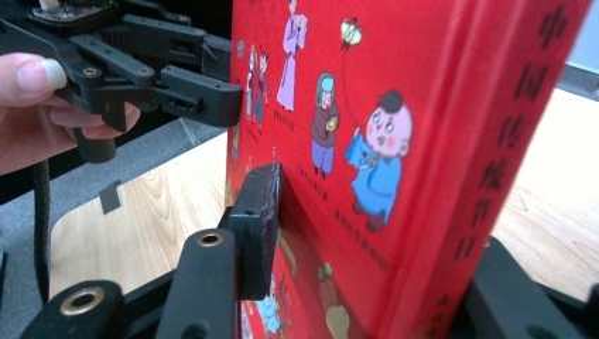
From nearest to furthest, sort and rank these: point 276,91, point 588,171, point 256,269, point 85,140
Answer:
1. point 256,269
2. point 276,91
3. point 85,140
4. point 588,171

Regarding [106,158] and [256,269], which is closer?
[256,269]

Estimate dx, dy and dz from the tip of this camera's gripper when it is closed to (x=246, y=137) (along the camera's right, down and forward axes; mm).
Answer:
(-36, -23, 51)

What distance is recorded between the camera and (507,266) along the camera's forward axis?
6.0 centimetres

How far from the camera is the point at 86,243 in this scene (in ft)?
1.12

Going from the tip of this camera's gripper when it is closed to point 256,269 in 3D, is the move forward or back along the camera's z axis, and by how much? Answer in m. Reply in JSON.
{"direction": "back", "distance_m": 0.037}

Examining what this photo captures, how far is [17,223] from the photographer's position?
51.17 inches

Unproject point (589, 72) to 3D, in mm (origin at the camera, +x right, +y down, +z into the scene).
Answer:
(1107, -368, 1160)

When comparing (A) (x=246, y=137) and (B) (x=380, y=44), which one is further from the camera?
(A) (x=246, y=137)

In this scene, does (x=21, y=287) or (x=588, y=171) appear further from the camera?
(x=21, y=287)

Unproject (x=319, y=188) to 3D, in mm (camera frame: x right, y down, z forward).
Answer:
(5, 5, 76)

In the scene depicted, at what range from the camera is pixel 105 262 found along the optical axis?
0.32 m

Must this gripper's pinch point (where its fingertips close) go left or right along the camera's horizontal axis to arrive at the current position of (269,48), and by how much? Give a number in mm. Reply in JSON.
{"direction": "left", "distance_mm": 20}

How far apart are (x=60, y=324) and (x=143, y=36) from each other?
184 mm

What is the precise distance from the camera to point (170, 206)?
0.36 m

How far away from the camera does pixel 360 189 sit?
6.0cm

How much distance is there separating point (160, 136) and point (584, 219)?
1.55 meters

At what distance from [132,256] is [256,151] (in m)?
0.25

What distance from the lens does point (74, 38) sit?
5.96 inches

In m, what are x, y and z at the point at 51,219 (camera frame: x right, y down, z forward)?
(-1.037, 0.211, 1.277)

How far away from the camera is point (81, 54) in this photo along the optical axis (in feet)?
0.49

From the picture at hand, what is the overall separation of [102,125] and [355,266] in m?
0.21

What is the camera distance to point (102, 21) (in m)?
0.17

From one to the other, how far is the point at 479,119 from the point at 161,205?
37.6 cm

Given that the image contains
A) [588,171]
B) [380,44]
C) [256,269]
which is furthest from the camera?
[588,171]

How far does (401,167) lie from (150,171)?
0.42 meters

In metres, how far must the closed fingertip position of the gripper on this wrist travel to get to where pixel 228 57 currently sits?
0.12
